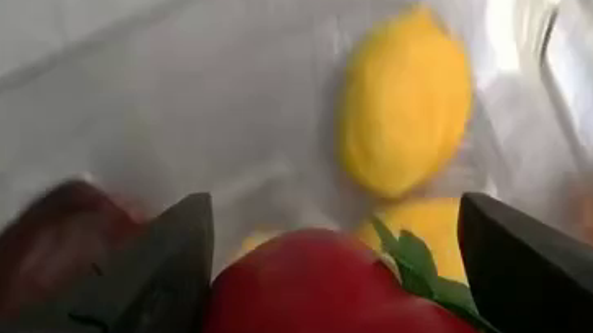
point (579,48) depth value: 22.6 centimetres.
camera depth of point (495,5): 22.8 centimetres.
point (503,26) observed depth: 22.9 centimetres.
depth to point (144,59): 25.1 centimetres.
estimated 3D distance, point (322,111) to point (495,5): 8.9 centimetres.
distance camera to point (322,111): 24.2 centimetres.
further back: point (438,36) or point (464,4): Point (464,4).
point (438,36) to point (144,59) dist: 13.9 centimetres.
